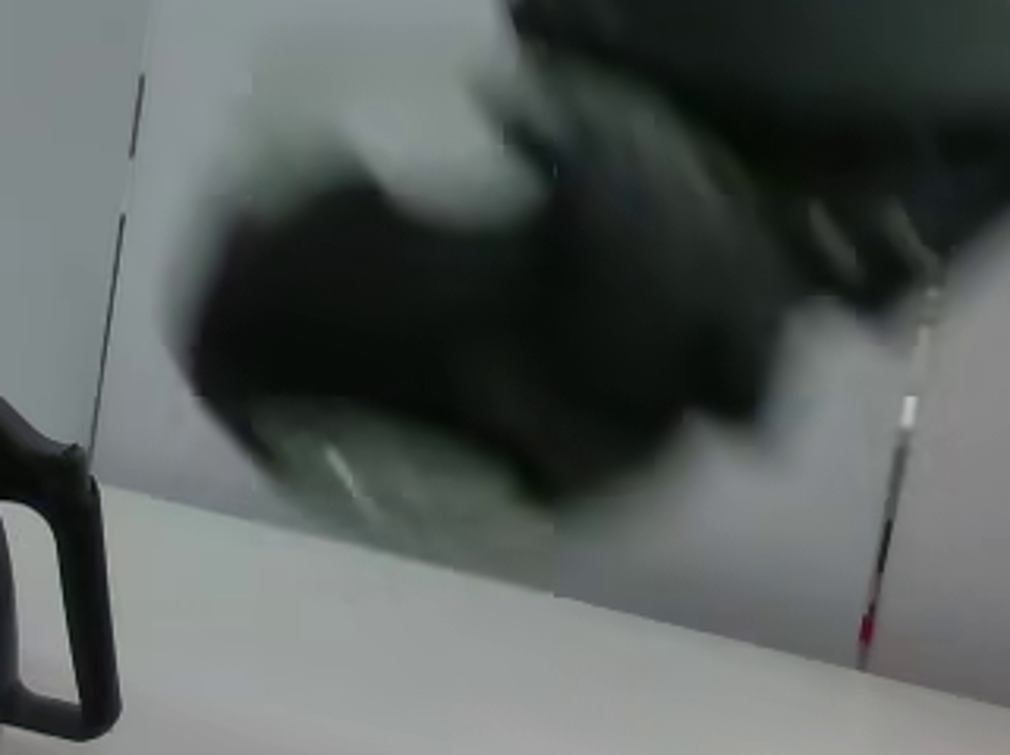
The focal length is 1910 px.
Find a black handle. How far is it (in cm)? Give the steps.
Location: (4, 464)
Opposite edges: (3, 400), (76, 741)
Apparent span = √((76 - 3)² + (741 - 400)²) = 349 px
Physical span ≈ 11.1 cm
Depth = focal length · physical span / apparent span = 1910 · 11.1 / 349 = 60.7 cm
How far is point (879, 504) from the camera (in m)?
0.903
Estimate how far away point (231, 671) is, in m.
0.738
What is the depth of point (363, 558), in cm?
91.4
